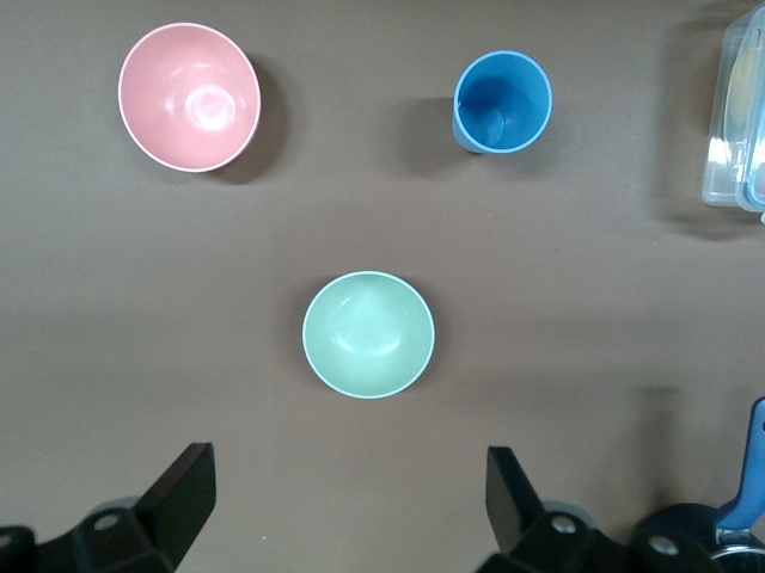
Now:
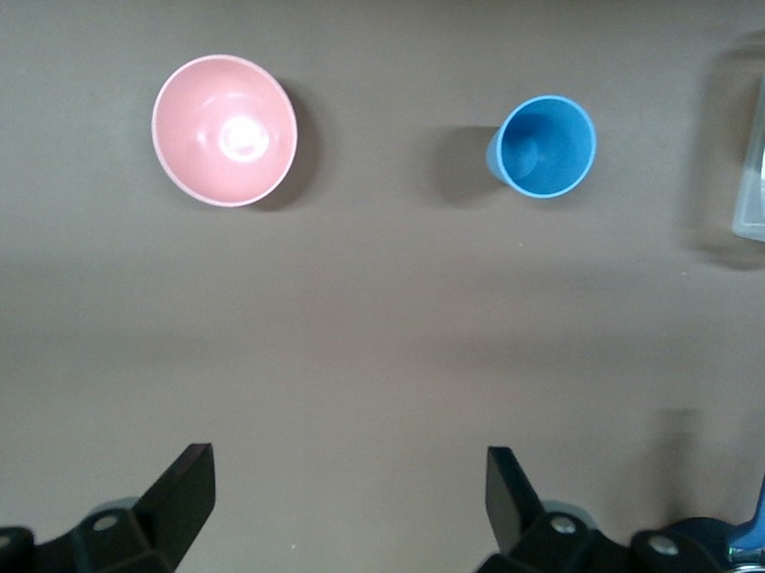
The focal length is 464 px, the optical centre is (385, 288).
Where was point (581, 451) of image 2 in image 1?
[560, 433]
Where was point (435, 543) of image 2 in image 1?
[411, 534]
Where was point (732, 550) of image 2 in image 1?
[719, 532]
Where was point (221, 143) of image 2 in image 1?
[189, 113]
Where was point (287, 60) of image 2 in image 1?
[255, 34]
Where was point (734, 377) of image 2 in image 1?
[714, 353]
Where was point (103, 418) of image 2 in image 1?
[67, 398]
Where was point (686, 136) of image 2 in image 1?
[650, 106]
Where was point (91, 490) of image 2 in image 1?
[53, 476]
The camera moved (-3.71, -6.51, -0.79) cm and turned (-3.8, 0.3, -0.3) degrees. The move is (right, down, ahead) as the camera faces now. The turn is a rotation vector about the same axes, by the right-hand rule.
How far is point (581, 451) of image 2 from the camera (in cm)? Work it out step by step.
Same point in image 1: (560, 433)
Lens distortion: small
With the camera's turn undone = (560, 433) rotated by (3.8, -0.3, 0.3) degrees = (553, 400)
Shift in y = 400 - 451 = -51 px
Pixels from centre = 400 - 288 = 112 px
Depth = (focal length * move down - pixels from centre * move ahead) / shift = (464 * (-6.51) - 112 * (-0.79)) / (-51) = (-3020.64 - (-88.48)) / (-51) = -2932.16 / (-51) = 57.5 cm
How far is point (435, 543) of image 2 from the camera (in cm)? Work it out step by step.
Same point in image 1: (411, 534)
Lens distortion: small
With the camera's turn undone = (411, 534) rotated by (3.8, -0.3, 0.3) degrees = (407, 496)
Shift in y = 496 - 543 = -47 px
Pixels from centre = 496 - 288 = 208 px
Depth = (focal length * move down - pixels from centre * move ahead) / shift = (464 * (-6.51) - 208 * (-0.79)) / (-47) = (-3020.64 - (-164.32)) / (-47) = -2856.32 / (-47) = 60.8 cm
